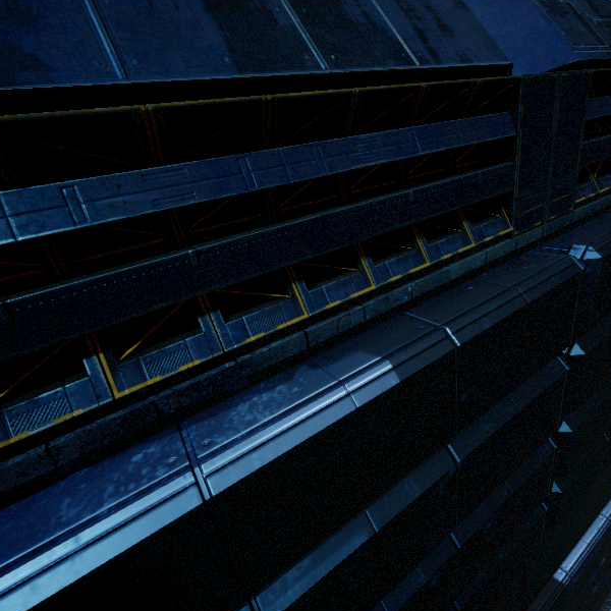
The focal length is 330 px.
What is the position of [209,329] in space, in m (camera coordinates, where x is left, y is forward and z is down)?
(0.48, 1.62, 0.12)

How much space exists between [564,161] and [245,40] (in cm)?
283

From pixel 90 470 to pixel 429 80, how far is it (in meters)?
2.75

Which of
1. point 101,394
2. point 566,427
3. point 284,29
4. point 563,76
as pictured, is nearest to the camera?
point 101,394

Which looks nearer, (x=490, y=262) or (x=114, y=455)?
(x=114, y=455)

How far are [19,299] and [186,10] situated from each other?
4.72 feet

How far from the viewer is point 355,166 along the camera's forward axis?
176 cm

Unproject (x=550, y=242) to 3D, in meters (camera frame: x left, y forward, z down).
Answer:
(-2.23, 2.93, -0.57)

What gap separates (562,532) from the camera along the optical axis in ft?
16.6

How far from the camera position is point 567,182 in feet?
9.52

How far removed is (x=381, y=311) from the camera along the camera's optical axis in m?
2.11

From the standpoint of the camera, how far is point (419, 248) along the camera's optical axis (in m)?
2.23

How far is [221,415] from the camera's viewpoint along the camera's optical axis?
159cm

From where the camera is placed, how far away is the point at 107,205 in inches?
49.7

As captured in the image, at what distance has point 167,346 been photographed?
1542 mm

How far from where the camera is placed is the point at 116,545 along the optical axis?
1170mm

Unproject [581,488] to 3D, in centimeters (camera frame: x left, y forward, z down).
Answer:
(-352, 415, 232)

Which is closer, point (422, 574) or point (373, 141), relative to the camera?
point (373, 141)

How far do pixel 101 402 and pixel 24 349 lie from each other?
349mm

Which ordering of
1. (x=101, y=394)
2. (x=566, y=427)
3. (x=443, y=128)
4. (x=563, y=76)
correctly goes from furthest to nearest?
(x=566, y=427), (x=563, y=76), (x=443, y=128), (x=101, y=394)

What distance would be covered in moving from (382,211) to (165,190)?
3.90 feet

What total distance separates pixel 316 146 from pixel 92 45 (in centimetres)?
99
